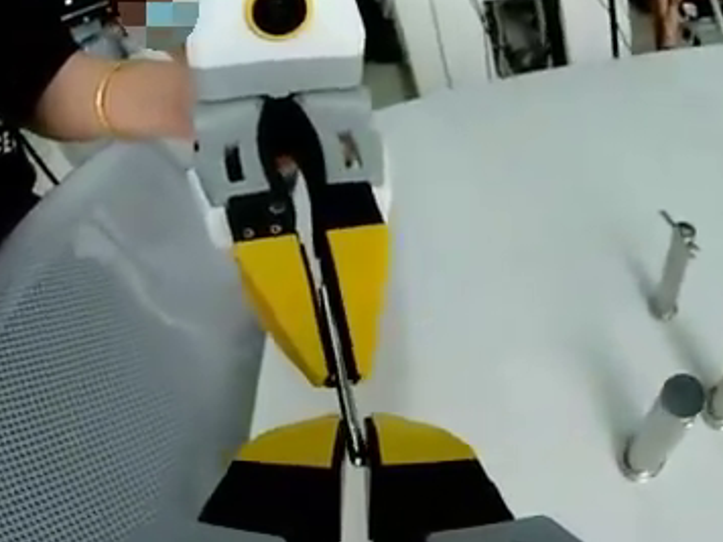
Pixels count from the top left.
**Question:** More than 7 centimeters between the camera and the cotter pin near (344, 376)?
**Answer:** Yes.

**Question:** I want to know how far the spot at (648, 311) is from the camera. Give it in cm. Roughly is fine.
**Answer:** 22

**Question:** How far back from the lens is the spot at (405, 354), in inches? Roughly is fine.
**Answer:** 10

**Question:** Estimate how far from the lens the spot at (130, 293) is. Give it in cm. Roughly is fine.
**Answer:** 26

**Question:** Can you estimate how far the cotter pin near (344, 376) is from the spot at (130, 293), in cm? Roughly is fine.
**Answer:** 20

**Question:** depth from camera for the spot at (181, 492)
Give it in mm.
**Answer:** 229

